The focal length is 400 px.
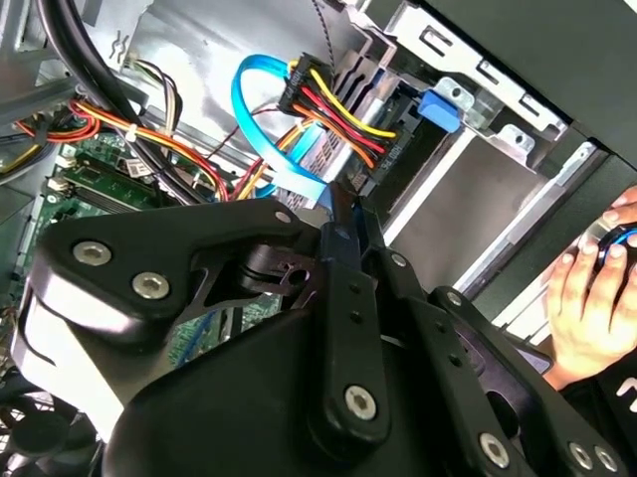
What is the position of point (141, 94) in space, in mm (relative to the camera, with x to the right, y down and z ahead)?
(-128, -104, 286)

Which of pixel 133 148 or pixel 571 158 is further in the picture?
pixel 133 148

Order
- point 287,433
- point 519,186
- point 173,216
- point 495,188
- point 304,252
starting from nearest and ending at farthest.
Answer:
point 287,433, point 173,216, point 304,252, point 519,186, point 495,188

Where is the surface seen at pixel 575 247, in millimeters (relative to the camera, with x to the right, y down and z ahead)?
(259, 12, 392)

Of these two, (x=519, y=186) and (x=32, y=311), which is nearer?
(x=32, y=311)

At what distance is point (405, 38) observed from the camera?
0.131 metres

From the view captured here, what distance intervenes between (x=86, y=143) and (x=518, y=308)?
0.440 m

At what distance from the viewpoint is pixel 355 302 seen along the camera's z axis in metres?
0.088

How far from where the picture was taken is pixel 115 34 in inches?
8.56

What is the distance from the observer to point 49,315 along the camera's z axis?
70 mm

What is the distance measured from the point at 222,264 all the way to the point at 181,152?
0.464 ft

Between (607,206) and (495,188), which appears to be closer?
(607,206)

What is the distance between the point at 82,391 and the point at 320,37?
0.271 meters

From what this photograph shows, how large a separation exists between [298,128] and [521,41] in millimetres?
138

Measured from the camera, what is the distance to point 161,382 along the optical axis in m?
0.063

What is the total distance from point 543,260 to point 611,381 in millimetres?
463

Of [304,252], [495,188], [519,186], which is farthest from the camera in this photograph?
[495,188]

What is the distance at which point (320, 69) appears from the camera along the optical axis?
15.2 cm

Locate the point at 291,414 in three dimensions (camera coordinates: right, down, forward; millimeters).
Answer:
(-4, 30, 65)

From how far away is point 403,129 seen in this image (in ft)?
0.506

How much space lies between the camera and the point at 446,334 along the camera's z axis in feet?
0.298

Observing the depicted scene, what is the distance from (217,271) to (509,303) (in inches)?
5.81

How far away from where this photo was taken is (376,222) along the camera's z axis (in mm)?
140
